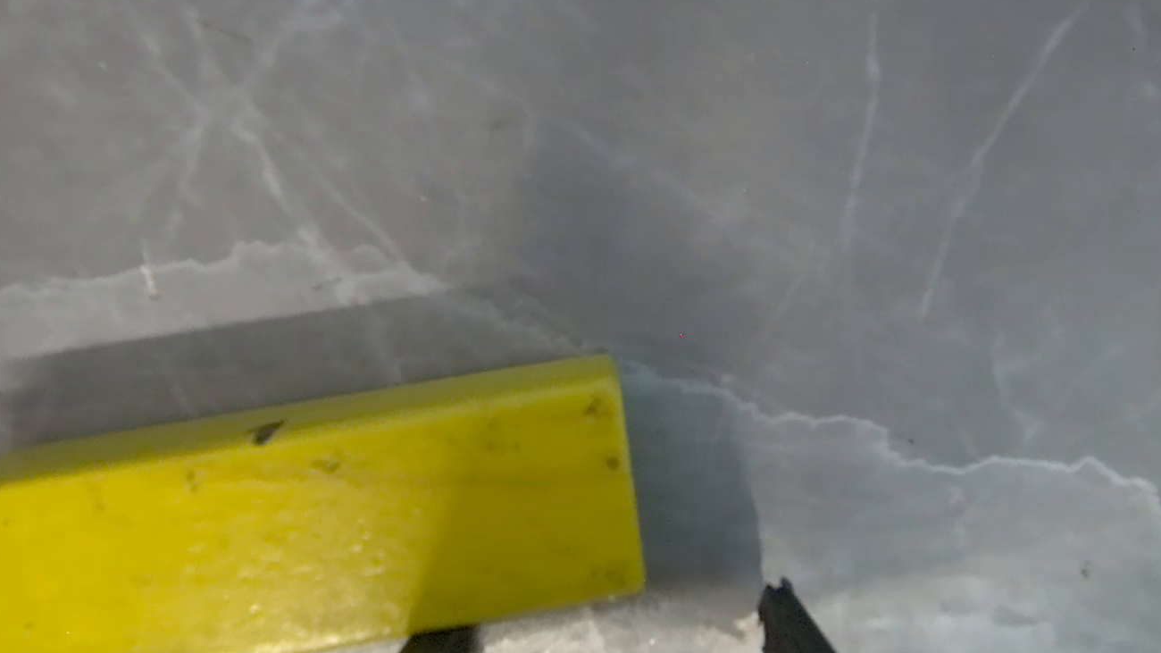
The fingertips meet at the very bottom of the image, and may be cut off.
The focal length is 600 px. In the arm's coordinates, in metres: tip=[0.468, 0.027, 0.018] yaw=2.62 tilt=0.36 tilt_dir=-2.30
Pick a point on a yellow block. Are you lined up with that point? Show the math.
Yellow block: at (279, 540)
Spot straight below the gripper: (620, 600)
Error right in the picture: about -0.046 m
Error up in the picture: about 0.021 m
Picture right, in the arm's axes = (cos(yaw), sin(yaw)) = (cos(2.62), sin(2.62)) = (-0.867, 0.498)
Picture up, in the arm's axes = (-sin(yaw), cos(yaw)) = (-0.498, -0.867)
Move = error right * picture right + error up * picture up = -0.046 * (-0.867, 0.498) + 0.021 * (-0.498, -0.867) = (0.029, -0.041) m
New position = tip + move = (0.468, 0.027) + (0.029, -0.041) = (0.497, -0.014) m
Length of the move = sqrt(0.029^2 + (-0.041)^2) = 0.050 m
Lined up (within 0.02 m)? 0.050 >= 0.02, so no
